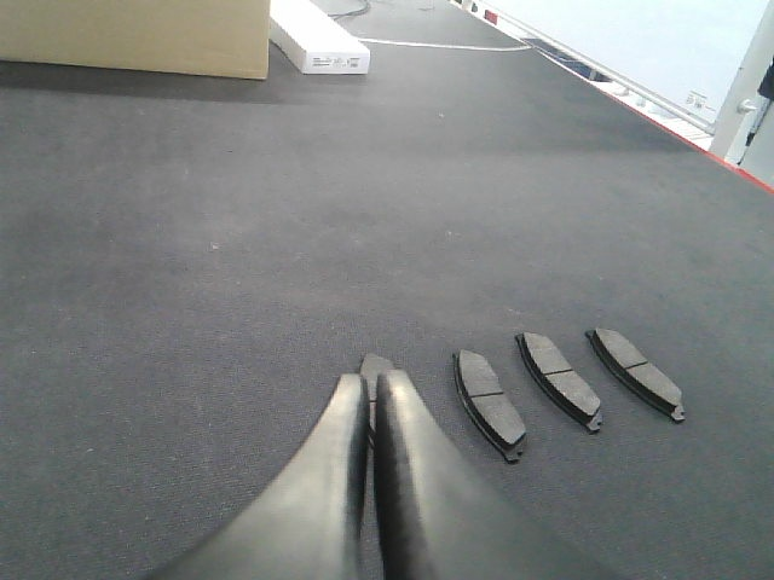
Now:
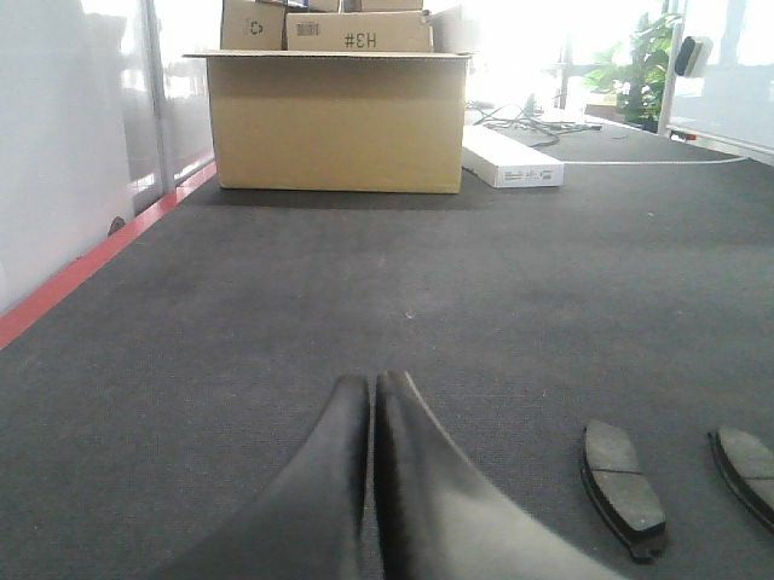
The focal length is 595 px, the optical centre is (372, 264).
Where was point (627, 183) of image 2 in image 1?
[426, 73]
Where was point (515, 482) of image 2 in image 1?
[304, 417]
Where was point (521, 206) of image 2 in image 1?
[327, 100]
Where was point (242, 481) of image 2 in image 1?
[54, 447]
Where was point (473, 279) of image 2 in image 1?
[277, 198]
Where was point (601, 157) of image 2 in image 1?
[407, 36]
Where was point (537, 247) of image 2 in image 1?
[339, 156]
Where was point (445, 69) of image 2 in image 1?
out of view
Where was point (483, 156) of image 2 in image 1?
[291, 35]
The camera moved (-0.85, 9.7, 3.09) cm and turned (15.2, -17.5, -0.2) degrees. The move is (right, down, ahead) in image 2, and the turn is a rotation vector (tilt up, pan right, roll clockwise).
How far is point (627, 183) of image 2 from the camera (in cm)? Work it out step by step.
In image 1: (426, 73)
Lens distortion: small
With the camera's turn undone = (426, 73) rotated by (-15.2, 17.5, 0.2) degrees = (614, 231)
Disparity in y = 231 − 183 = 48 px
Pixels from centre = 231 − 264 = -33 px
Depth = (focal length × move down − pixels from centre × move ahead) / disparity = (595 × 9.7 − (-33) × 3.09) / 48 = (5771.5 − (-101.97)) / 48 = 5873.47 / 48 = 122.4 cm
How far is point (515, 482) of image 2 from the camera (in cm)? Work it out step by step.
In image 1: (304, 417)
Lens distortion: small
With the camera's turn undone = (304, 417) rotated by (-15.2, 17.5, 0.2) degrees = (490, 607)
Disparity in y = 607 − 482 = 125 px
Pixels from centre = 607 − 264 = 343 px
Depth = (focal length × move down − pixels from centre × move ahead) / disparity = (595 × 9.7 − 343 × 3.09) / 125 = (5771.5 − 1059.87) / 125 = 4711.63 / 125 = 37.7 cm
